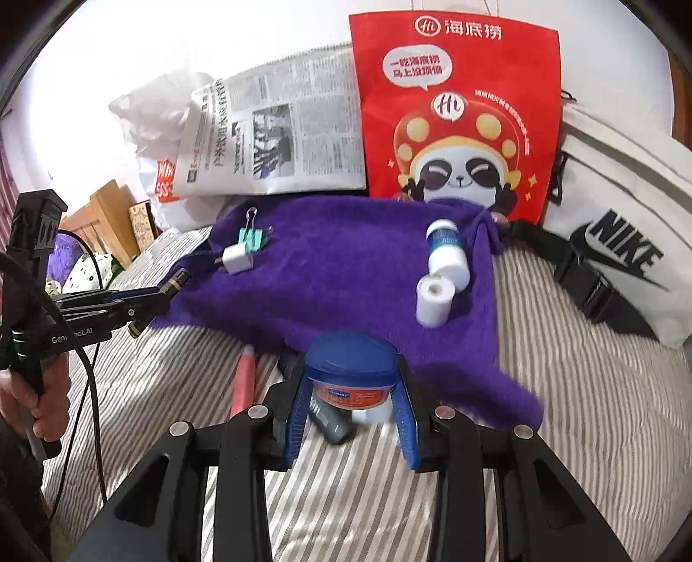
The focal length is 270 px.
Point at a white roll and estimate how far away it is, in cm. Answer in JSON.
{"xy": [436, 291], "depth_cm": 19.7}
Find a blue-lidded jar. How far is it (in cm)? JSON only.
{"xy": [351, 369], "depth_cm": 9.3}
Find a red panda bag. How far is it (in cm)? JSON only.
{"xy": [462, 104], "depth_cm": 20.9}
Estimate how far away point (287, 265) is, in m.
0.290
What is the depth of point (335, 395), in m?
0.099
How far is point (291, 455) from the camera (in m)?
0.064
